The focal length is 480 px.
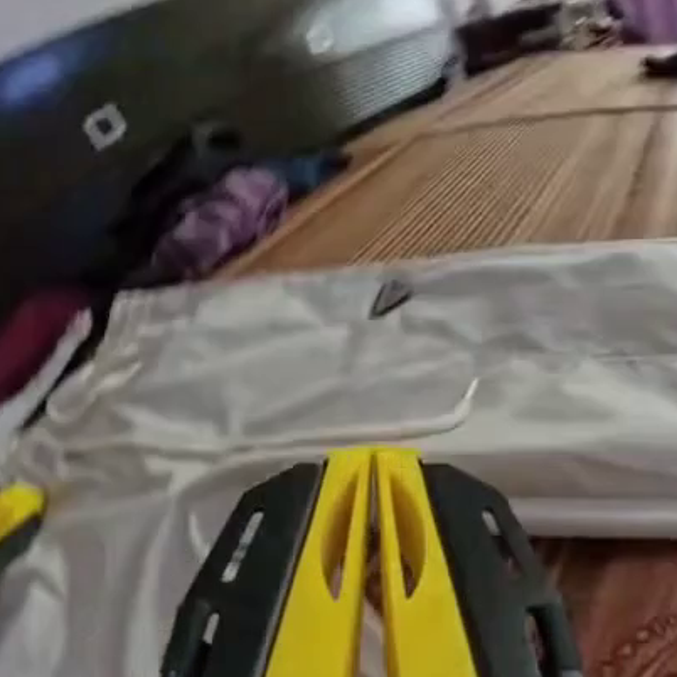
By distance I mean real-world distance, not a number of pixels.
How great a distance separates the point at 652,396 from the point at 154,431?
404 mm

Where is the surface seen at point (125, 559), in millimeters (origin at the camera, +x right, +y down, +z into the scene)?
(-161, 160, 316)

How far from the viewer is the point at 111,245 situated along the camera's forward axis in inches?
37.77

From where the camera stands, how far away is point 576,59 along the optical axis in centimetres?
120.1

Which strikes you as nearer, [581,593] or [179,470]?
[581,593]

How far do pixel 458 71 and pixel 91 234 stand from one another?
5.547 feet

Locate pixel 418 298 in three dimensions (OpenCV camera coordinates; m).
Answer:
(0.077, -0.039, 0.462)

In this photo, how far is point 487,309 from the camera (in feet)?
1.32

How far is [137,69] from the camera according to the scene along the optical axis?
114.6 centimetres

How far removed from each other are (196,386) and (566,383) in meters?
0.33

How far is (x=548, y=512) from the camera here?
224 millimetres

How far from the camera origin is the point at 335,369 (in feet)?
1.37

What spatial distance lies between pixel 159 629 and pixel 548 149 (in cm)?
77.5

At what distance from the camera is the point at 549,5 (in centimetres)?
178.3

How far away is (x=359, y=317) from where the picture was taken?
47.6 centimetres

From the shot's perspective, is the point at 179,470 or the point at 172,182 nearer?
the point at 179,470

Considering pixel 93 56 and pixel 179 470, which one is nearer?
pixel 179 470

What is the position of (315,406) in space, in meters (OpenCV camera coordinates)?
(-0.018, 0.055, 0.387)

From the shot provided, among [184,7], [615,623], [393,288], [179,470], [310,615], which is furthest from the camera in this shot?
[184,7]

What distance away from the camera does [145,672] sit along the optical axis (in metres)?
0.23

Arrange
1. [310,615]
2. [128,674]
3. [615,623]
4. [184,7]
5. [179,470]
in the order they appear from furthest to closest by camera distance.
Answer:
[184,7], [179,470], [128,674], [615,623], [310,615]

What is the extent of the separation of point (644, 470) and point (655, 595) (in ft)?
0.21

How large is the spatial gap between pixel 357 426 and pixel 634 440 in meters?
0.19
